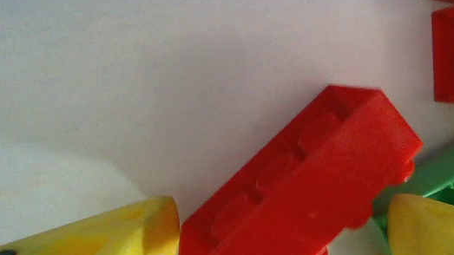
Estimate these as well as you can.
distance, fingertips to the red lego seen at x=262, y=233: 0.7in
